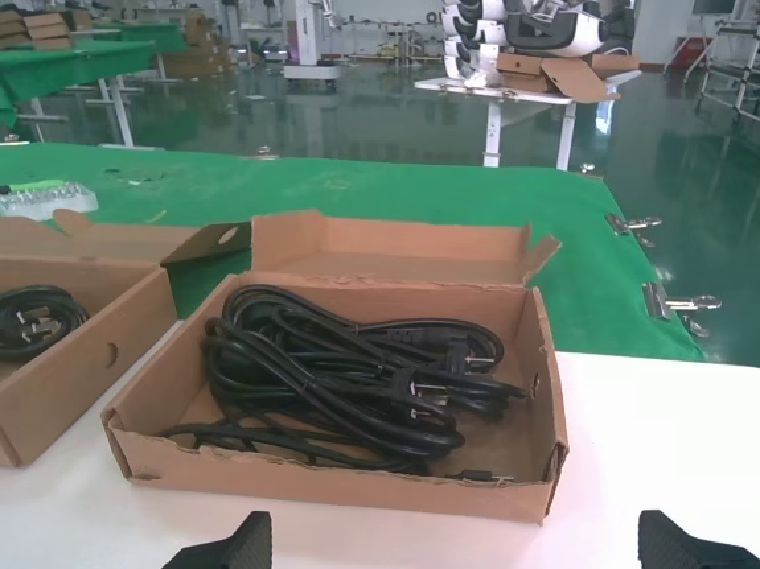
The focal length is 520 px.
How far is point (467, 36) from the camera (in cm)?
165.1
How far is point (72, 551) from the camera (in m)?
0.26
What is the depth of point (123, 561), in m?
0.26
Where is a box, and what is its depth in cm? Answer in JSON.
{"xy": [391, 255], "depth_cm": 58.2}
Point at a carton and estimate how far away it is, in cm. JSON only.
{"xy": [576, 78], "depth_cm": 160.2}
